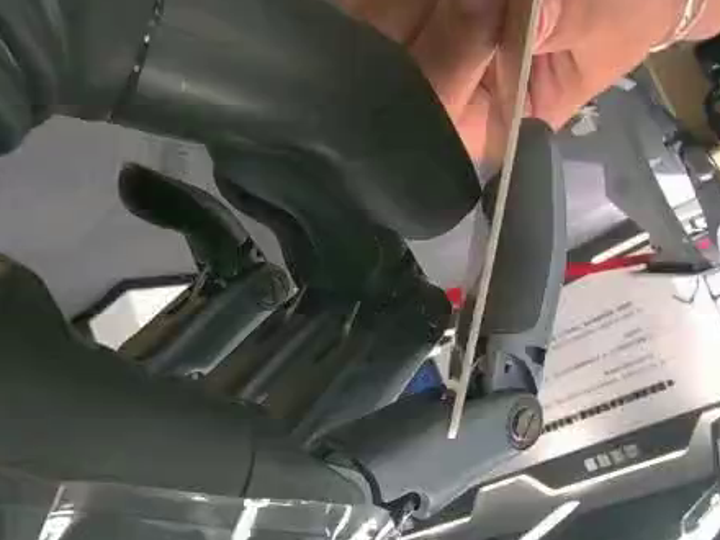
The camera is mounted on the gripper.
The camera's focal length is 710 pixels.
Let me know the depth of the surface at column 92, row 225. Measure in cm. about 280.2 cm
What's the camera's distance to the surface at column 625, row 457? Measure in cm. about 701.1 cm
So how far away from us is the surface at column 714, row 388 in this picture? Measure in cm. about 650.9 cm
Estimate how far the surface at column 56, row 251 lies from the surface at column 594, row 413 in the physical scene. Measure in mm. about 5878 mm
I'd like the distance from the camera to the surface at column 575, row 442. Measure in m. about 7.363 m
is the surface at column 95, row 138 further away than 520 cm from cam no
